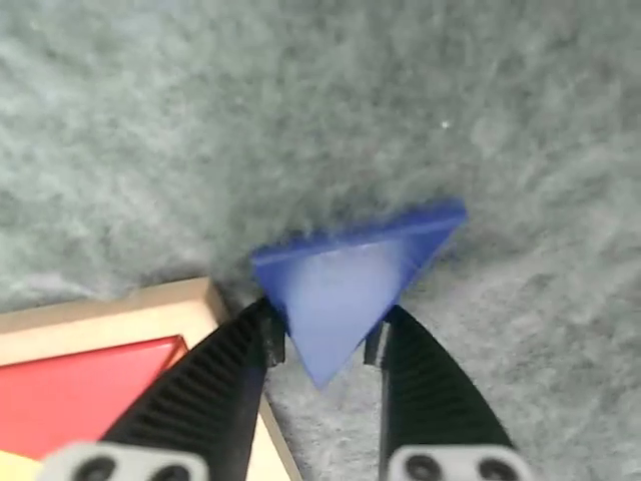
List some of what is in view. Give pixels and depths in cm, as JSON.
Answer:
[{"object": "dark blue triangle", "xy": [346, 276], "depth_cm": 10.3}]

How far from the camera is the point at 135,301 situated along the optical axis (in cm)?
10.9

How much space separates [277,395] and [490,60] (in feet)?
0.348

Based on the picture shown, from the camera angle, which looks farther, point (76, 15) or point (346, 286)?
point (346, 286)

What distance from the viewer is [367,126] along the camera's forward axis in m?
0.091

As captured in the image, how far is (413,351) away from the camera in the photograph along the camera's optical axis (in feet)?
0.336

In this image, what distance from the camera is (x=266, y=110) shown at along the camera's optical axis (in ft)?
0.291

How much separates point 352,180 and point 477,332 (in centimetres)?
5.7

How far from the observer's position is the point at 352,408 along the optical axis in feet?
0.461

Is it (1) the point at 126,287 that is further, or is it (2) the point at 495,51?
(1) the point at 126,287

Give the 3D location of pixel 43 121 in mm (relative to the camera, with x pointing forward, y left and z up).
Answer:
(89, 57, 24)

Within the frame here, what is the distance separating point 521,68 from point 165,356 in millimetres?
101

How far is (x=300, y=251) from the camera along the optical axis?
4.02 inches

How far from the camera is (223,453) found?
0.079 m

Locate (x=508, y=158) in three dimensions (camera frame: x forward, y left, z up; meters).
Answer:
(0.094, -0.037, 0.017)

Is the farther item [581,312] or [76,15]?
[581,312]

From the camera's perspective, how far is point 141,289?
0.370 ft

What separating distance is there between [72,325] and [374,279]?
72 millimetres
